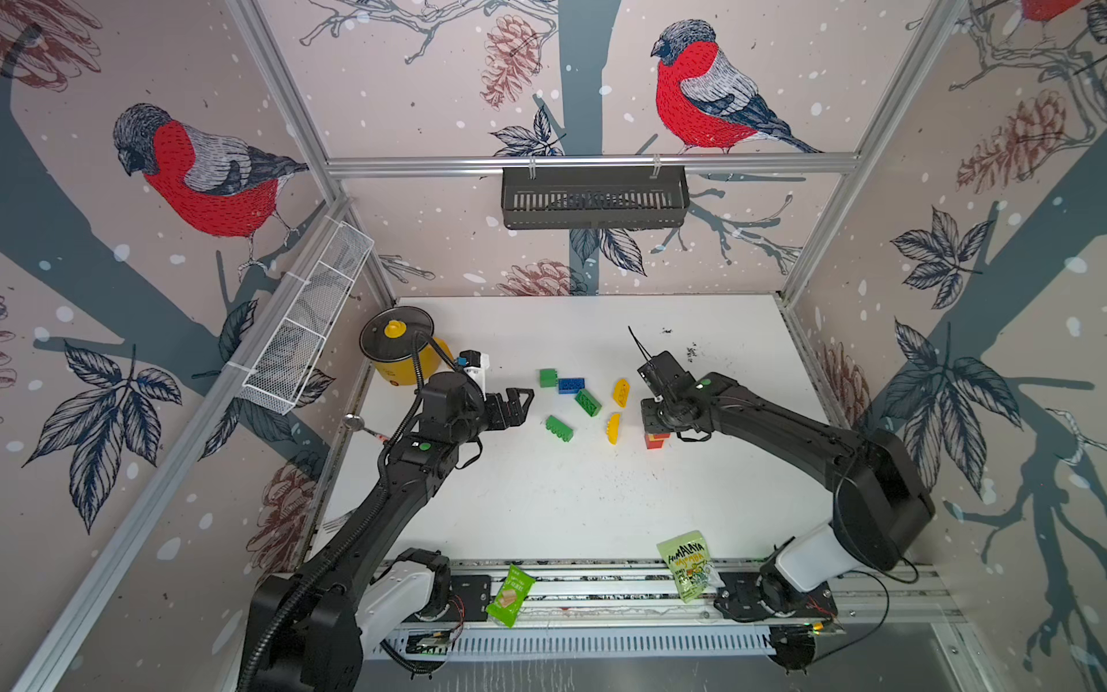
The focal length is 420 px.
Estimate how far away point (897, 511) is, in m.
0.459
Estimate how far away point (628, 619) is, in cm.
73.4
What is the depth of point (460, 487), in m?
0.910
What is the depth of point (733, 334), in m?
1.158
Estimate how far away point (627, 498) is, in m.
0.866
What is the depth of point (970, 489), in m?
0.685
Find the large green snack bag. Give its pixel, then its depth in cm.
(686, 555), 78.5 cm
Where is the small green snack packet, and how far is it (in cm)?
(512, 593), 74.4 cm
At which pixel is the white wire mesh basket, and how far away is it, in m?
(346, 254), 1.081 m
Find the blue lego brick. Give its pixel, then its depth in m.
(566, 386), 1.015 m
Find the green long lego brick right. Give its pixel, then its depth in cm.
(588, 403), 97.9 cm
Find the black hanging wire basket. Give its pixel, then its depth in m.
(655, 196), 0.954 m
